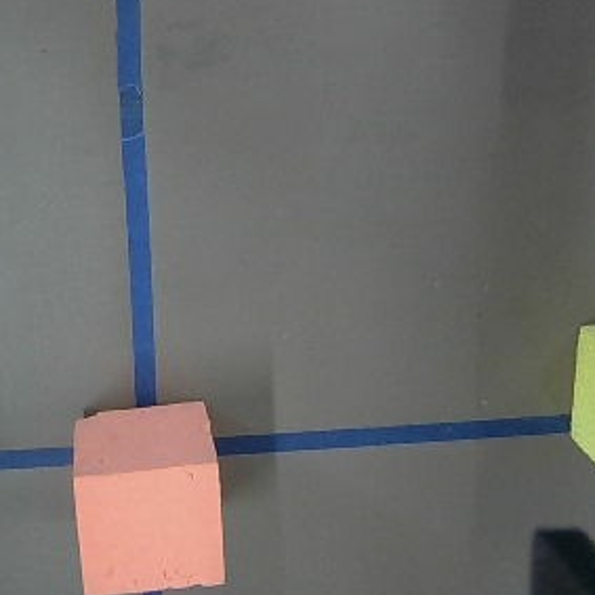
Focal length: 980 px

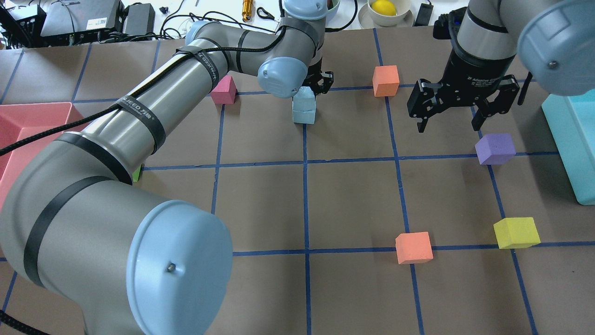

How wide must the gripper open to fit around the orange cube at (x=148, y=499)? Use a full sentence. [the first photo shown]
The width across the orange cube at (x=148, y=499) works out to 6.2 cm.
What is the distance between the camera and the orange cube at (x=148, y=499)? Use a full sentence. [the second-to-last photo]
The distance from the camera to the orange cube at (x=148, y=499) comes out to 40.7 cm.
